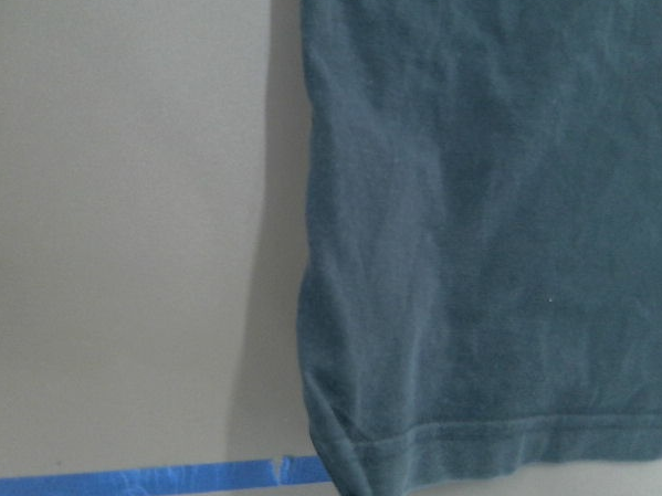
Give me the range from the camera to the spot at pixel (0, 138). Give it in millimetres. 156
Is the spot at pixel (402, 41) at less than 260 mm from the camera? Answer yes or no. yes
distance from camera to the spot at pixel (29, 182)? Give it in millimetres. 159
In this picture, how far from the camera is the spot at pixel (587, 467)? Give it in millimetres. 220
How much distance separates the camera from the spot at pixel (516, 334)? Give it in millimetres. 204
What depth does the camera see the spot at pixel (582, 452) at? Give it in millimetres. 217
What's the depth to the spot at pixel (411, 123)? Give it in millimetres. 190
